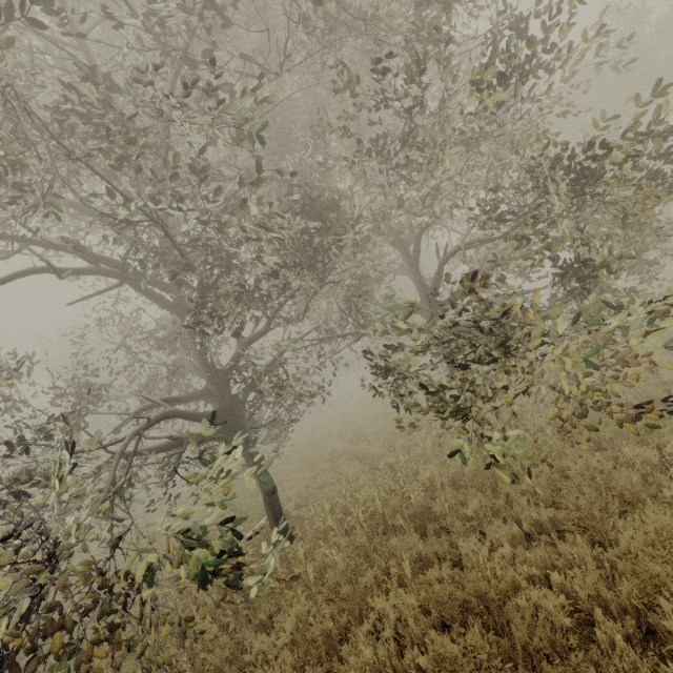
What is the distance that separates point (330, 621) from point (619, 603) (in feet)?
10.4

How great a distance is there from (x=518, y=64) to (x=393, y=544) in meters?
7.22

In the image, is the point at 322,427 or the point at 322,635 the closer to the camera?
the point at 322,635

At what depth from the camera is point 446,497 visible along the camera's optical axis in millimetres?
5871

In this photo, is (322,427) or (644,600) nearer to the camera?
(644,600)

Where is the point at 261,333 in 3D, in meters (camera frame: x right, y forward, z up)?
(-1.89, 8.45, 0.07)

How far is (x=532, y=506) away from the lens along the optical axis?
514 centimetres

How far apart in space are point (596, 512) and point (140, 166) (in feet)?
24.4

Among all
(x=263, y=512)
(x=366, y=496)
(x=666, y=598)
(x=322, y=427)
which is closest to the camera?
(x=666, y=598)

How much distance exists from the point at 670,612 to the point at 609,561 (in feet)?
4.72

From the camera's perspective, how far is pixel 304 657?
4293 mm

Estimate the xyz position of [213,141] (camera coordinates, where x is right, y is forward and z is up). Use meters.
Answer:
(-2.36, 6.48, 3.76)

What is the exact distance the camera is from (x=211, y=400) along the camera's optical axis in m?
8.22

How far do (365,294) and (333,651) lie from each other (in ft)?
23.6

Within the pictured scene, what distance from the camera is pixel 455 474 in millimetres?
7113

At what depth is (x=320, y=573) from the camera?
5.98 m

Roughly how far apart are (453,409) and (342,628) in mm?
3192

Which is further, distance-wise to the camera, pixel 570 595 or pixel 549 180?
pixel 549 180

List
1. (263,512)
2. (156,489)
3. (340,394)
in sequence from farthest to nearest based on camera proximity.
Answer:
(340,394) → (156,489) → (263,512)

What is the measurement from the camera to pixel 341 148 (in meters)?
7.41

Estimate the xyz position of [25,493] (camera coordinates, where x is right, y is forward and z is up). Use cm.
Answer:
(-467, 506, -236)

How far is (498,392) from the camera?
13.9ft

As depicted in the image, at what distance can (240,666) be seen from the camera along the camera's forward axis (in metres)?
4.61
